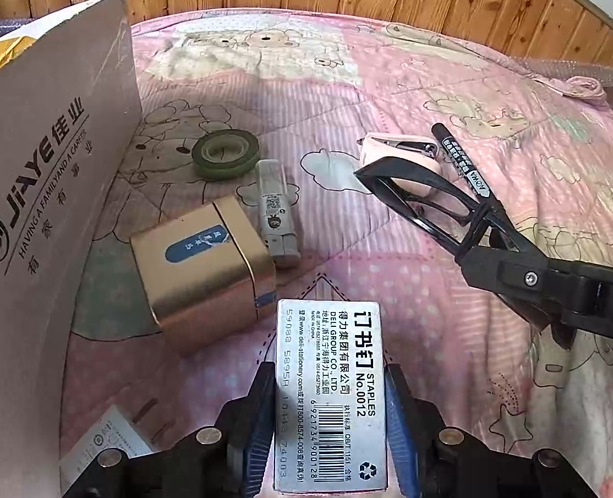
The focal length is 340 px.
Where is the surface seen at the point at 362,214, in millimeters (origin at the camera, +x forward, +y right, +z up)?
(209, 35, 22)

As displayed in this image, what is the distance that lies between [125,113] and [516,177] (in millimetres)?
331

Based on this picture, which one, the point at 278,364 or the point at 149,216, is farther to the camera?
the point at 149,216

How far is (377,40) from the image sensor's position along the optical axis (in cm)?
43.5

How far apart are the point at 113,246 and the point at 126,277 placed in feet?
0.09

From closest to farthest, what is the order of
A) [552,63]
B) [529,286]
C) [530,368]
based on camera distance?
[529,286] → [530,368] → [552,63]

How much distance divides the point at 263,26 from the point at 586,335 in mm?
531

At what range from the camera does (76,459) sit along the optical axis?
95 millimetres

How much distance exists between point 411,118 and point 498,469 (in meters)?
0.29

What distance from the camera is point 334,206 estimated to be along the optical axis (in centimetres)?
21.2

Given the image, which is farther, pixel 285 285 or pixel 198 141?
pixel 198 141

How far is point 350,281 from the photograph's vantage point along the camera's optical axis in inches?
7.07

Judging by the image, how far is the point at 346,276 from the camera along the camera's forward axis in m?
0.18

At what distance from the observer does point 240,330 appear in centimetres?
15.5

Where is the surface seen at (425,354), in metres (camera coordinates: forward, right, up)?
(0.157, 0.060, -0.052)

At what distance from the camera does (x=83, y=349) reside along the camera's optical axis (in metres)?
0.14

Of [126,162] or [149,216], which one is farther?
[126,162]

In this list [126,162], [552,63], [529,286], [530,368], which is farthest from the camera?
[552,63]

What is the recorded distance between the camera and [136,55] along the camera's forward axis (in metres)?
0.36

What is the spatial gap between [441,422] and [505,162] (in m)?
0.27

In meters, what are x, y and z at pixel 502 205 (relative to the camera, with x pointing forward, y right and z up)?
(0.215, 0.141, 0.035)

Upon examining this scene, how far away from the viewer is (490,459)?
5.8 cm

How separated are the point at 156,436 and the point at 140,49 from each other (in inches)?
18.44
